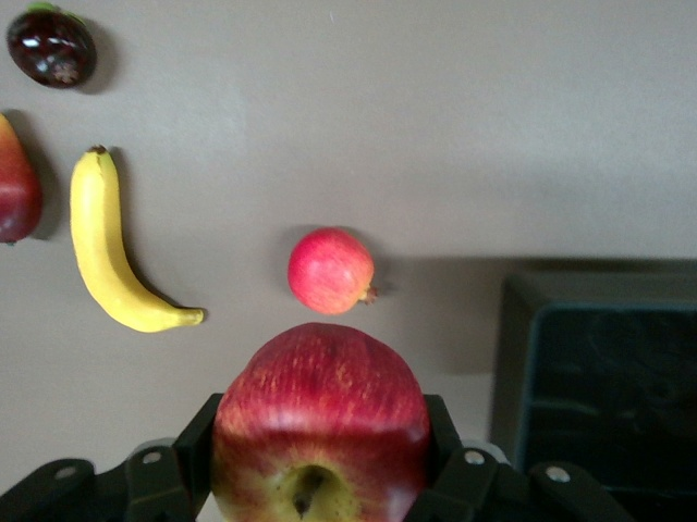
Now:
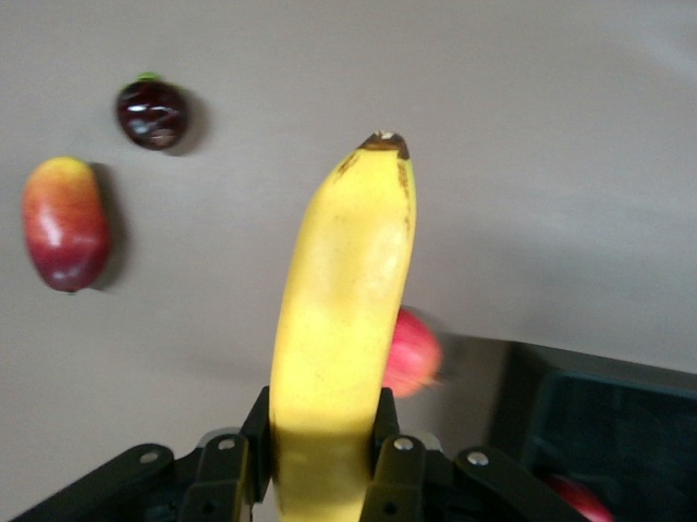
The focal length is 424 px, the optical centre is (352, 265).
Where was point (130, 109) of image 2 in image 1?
[24, 44]
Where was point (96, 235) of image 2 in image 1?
[22, 184]
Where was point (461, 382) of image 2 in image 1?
[406, 297]
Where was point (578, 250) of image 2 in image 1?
[513, 154]
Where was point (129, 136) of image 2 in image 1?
[32, 75]
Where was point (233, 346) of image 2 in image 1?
[181, 282]
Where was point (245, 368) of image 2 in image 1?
[196, 302]
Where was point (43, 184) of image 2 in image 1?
out of view
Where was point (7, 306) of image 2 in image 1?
out of view
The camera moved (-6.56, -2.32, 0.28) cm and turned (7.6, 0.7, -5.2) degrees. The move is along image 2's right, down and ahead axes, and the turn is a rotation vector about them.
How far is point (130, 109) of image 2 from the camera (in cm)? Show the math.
Same point in image 1: (24, 44)
Lens distortion: small
Without the rotation = (24, 44) rotated by (-7.6, -0.7, 5.2) degrees = (54, 83)
Parallax in x = 54 − 130 = -76 px
Pixels from centre = 54 − 352 = -298 px
Depth = (focal length × move right − pixels from centre × move ahead) ÷ parallax = (424 × (-6.56) − (-298) × 0.28) ÷ (-76) = (-2781.44 − (-83.44)) ÷ (-76) = -2698 ÷ (-76) = 35.5 cm
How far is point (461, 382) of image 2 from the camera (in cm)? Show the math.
Same point in image 1: (406, 297)
Lens distortion: small
Without the rotation = (406, 297) rotated by (-7.6, -0.7, 5.2) degrees = (396, 359)
Parallax in x = 396 − 461 = -65 px
Pixels from centre = 396 − 352 = 44 px
Depth = (focal length × move right − pixels from centre × move ahead) ÷ parallax = (424 × (-6.56) − 44 × 0.28) ÷ (-65) = (-2781.44 − 12.32) ÷ (-65) = -2793.76 ÷ (-65) = 43.0 cm
